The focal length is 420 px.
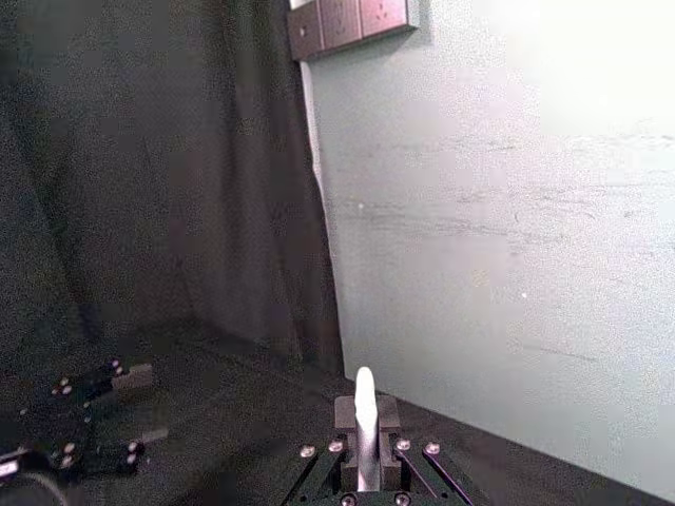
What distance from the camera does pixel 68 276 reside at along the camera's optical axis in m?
0.708

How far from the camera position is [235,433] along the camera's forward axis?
47.3 centimetres

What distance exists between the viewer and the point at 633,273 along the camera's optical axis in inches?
22.45

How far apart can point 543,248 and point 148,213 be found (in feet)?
2.261

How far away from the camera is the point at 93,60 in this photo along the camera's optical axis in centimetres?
67.1

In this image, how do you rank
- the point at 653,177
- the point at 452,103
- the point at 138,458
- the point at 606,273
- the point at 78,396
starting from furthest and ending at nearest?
the point at 452,103
the point at 606,273
the point at 653,177
the point at 78,396
the point at 138,458

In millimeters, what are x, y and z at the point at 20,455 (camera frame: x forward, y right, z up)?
(295, -227, -145)

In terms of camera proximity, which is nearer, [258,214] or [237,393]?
[237,393]

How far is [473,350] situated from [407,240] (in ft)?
0.777

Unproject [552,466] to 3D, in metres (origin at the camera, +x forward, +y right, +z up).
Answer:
(0.368, 0.192, -0.191)

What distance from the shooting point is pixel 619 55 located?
51.9 centimetres

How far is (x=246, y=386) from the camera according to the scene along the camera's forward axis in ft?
1.855

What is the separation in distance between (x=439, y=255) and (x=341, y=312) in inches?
11.97

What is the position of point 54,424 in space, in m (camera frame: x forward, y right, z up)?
(0.319, -0.219, -0.133)

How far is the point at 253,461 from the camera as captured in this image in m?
0.430

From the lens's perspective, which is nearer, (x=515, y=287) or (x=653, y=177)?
(x=653, y=177)

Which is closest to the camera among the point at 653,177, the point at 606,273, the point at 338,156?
the point at 653,177

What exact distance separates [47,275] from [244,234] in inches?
13.78

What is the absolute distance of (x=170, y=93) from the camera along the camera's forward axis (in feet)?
2.441

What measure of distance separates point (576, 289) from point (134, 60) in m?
0.809

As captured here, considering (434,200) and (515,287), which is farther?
(434,200)

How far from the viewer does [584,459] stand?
682mm

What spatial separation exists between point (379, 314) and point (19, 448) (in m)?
0.676
